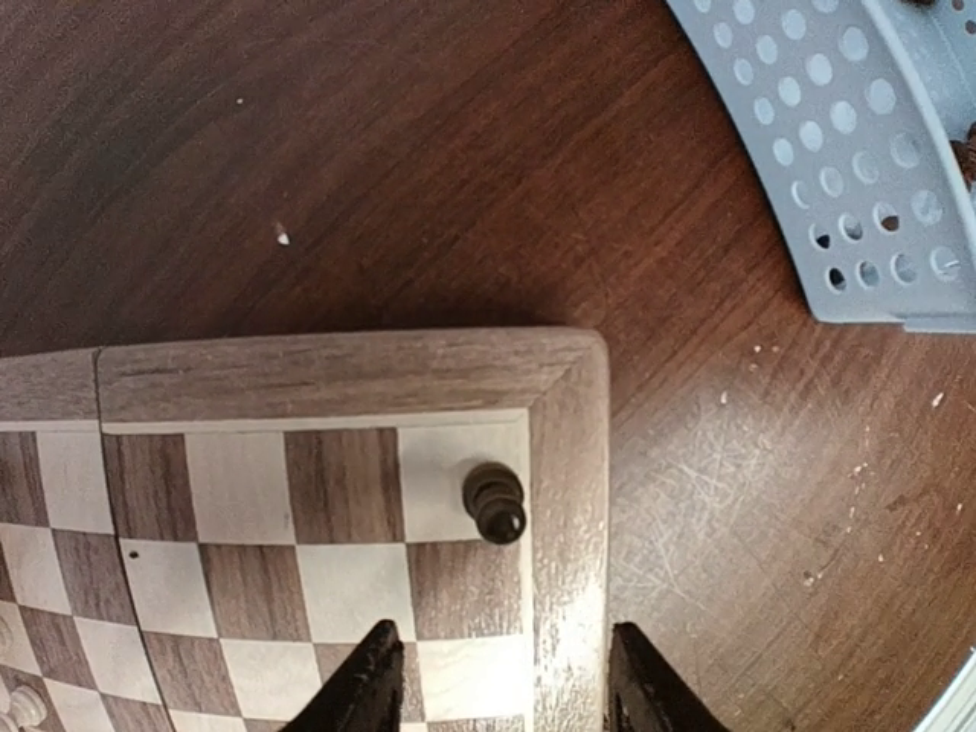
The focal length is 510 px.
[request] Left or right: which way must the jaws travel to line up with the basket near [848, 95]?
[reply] right
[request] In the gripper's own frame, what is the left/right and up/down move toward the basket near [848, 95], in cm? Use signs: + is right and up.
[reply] (8.9, 11.4)
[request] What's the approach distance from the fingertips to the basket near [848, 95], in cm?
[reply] 5.8
